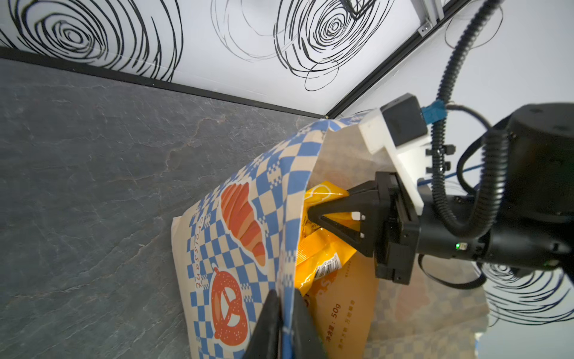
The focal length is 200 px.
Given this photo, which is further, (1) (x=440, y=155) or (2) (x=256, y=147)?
(2) (x=256, y=147)

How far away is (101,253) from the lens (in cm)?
23.5

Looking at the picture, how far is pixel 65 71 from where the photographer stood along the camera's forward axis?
0.290 m

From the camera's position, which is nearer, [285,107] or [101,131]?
[101,131]

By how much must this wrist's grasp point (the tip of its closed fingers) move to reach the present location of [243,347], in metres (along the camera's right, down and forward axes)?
(-0.026, 0.050, 0.037)

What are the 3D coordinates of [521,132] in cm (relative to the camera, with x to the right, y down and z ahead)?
(17.0, -3.4, 14.4)

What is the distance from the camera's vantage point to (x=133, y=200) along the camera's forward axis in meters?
0.278

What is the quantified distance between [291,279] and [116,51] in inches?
17.93

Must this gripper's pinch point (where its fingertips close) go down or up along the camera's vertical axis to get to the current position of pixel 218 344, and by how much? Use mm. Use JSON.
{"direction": "down", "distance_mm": 66}

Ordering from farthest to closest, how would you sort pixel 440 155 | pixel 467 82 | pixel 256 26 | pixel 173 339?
pixel 467 82, pixel 256 26, pixel 173 339, pixel 440 155

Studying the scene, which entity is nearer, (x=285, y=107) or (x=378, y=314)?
(x=378, y=314)

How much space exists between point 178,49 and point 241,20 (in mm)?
129

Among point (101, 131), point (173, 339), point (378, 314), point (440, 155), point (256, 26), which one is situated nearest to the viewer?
point (440, 155)

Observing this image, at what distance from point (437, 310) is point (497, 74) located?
2.136 ft

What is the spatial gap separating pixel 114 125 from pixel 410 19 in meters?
0.759

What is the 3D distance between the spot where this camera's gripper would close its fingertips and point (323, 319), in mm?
177

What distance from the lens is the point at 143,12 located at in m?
0.311

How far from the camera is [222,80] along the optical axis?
47.5 cm

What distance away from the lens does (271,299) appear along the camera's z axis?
0.274 feet

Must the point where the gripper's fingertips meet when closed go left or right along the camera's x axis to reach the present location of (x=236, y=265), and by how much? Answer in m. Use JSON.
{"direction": "left", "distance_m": 0.032}

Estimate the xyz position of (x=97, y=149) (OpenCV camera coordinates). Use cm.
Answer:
(-25.9, -4.4, 27.6)

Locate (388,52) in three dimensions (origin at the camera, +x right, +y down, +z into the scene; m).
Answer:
(0.343, -0.405, 0.666)

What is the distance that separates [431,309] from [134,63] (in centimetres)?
57.7

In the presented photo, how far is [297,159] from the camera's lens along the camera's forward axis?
0.104 meters

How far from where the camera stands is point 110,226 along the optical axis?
25.1 cm

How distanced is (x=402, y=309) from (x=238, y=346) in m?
0.226

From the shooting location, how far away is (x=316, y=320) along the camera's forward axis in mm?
236
